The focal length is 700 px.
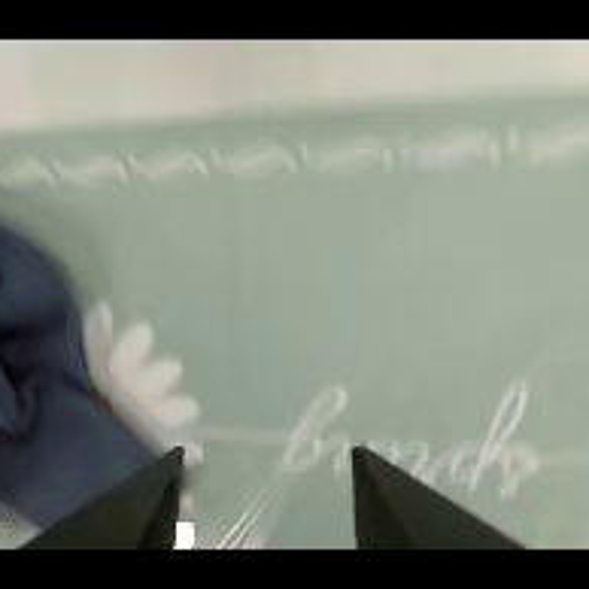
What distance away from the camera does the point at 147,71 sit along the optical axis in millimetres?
274

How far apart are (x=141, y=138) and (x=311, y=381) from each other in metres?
0.119

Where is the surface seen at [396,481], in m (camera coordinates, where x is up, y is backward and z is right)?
(-0.045, -0.166, 0.024)

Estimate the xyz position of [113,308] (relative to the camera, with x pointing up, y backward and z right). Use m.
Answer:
(-0.006, -0.299, -0.079)

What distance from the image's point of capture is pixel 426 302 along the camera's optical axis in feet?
0.841

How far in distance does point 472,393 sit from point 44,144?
0.658 ft

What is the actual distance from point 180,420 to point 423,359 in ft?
0.360

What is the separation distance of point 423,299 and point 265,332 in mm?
64

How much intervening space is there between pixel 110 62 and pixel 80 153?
0.126 feet

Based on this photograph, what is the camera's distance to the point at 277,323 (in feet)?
0.909

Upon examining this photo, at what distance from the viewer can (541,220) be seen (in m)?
0.240

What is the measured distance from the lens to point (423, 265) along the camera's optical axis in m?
0.254

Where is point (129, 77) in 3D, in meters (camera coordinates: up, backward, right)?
(0.085, -0.276, -0.065)

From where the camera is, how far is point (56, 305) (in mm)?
299

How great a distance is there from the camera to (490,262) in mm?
247

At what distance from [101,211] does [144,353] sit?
0.063 meters

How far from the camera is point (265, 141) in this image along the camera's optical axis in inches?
10.40

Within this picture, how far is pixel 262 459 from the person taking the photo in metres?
0.292
